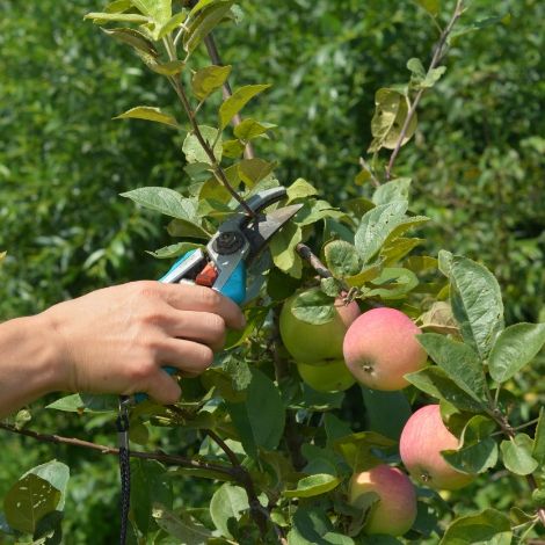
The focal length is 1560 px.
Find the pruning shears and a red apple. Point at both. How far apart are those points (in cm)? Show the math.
Pruning shears: at (232, 249), depth ~ 123.4 cm
Red apple: at (383, 349), depth ~ 117.9 cm
Gap in the image plane ~ 13.8 cm
Depth gap = 123.4 - 117.9 = 5.5 cm
Total distance = sqrt(gap in the image plane**2 + depth gap**2) = sqrt(13.8**2 + 5.5**2) = 14.9 cm
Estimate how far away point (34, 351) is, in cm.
115.5
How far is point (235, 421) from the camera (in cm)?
130.7
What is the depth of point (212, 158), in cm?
121.8
